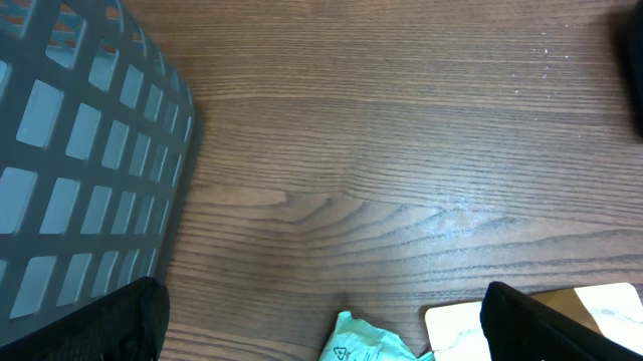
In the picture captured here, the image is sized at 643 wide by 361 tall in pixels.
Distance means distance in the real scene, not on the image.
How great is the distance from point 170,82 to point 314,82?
125mm

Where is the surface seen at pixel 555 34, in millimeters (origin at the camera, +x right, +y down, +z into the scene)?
(203, -128, 281)

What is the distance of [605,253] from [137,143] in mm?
340

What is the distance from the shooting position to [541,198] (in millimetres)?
258

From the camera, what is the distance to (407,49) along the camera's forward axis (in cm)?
29.6

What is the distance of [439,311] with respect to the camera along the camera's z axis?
0.240 meters

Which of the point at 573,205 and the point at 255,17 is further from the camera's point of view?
the point at 255,17

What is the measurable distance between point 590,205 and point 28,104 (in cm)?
35.2

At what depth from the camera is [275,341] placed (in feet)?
0.861

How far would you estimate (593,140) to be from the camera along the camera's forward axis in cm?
26.1

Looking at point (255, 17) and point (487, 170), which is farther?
point (255, 17)

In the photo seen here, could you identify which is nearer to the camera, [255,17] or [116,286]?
[116,286]

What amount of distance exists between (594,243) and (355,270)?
18.4 cm

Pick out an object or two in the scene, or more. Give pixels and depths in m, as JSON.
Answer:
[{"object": "teal pouch", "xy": [366, 343], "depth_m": 0.235}]

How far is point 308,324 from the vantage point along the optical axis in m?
0.262

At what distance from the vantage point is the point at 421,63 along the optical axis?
0.291 meters

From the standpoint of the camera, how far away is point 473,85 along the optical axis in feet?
0.924

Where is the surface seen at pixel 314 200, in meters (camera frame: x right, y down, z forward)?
(-0.006, 0.016, 0.280)
